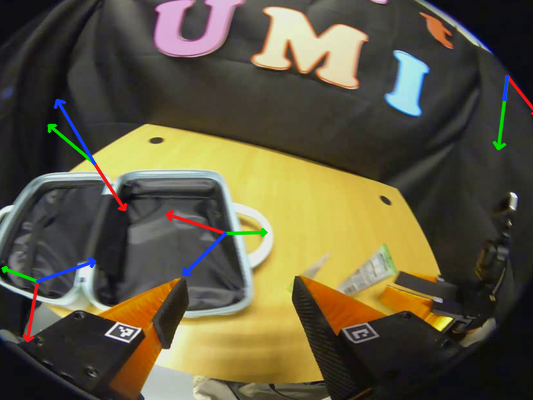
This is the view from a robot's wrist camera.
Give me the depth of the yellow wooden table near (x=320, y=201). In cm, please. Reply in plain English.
The yellow wooden table near (x=320, y=201) is at a depth of 55.6 centimetres.
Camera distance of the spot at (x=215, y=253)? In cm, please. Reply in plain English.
The range from the camera to the spot at (x=215, y=253) is 32.9 centimetres.
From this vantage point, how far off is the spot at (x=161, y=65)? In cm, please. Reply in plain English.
The spot at (x=161, y=65) sits 48.6 centimetres from the camera.
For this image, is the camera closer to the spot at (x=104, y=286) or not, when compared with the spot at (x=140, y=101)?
Yes
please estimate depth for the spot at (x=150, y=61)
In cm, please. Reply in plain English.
The spot at (x=150, y=61) lies at roughly 47.0 centimetres from the camera.
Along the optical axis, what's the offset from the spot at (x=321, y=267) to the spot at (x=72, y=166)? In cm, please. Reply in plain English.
Along the optical axis, the spot at (x=72, y=166) is offset behind the spot at (x=321, y=267) by 27.2 centimetres.
